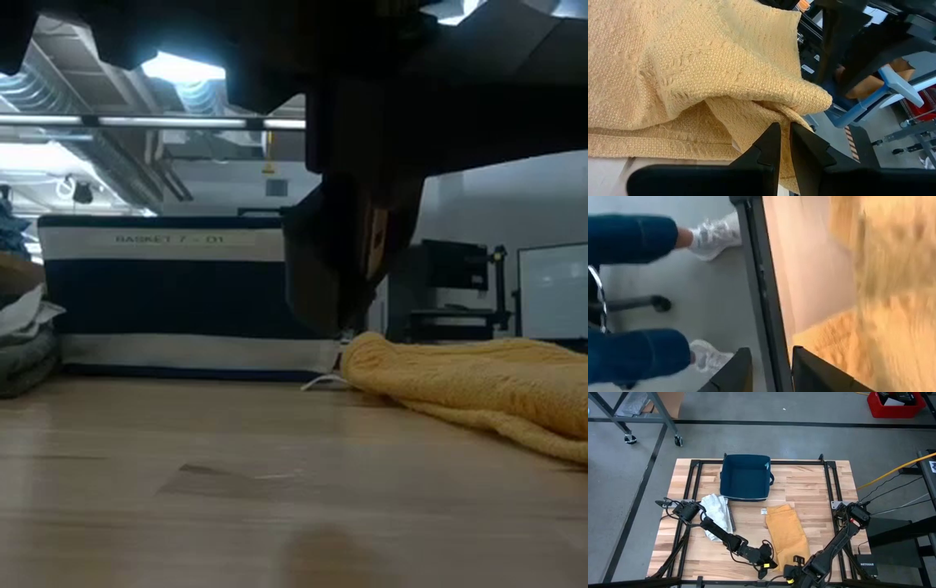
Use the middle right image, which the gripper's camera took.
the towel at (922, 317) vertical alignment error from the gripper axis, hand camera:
up by 25 mm
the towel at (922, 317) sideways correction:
right by 50 mm
